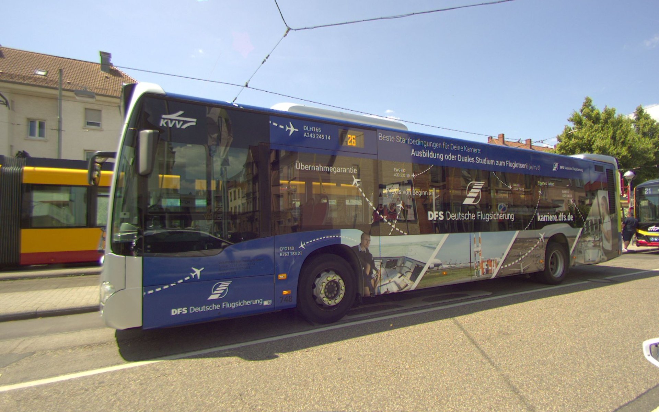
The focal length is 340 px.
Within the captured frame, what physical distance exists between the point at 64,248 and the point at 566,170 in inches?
544

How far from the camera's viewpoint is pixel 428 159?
19.2 feet

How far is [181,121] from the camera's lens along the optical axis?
386cm

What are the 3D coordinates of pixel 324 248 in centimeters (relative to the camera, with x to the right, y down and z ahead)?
(-13, 63, 551)

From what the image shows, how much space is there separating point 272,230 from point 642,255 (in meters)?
15.1

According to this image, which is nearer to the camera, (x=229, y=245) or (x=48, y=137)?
(x=229, y=245)

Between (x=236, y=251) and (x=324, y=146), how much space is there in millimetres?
1826

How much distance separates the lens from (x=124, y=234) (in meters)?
3.68

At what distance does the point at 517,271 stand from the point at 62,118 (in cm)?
2896

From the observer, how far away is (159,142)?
150 inches

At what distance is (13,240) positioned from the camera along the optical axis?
9517 mm

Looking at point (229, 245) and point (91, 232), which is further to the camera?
point (91, 232)

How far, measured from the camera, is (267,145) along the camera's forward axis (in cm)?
435

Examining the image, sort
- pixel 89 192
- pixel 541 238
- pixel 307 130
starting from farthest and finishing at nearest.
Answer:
pixel 89 192 > pixel 541 238 > pixel 307 130

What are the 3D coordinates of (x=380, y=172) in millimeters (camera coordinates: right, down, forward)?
(1137, -821, 7985)

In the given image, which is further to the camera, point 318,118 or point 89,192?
point 89,192

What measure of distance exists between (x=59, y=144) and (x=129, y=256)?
2646 cm

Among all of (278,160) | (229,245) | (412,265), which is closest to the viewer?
(229,245)

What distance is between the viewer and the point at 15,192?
31.5 feet

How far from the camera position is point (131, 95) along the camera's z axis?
379 centimetres

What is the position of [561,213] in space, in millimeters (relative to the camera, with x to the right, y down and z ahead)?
(5552, 121, 8167)

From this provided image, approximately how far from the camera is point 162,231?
11.9ft

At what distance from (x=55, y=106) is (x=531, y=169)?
24.7 metres
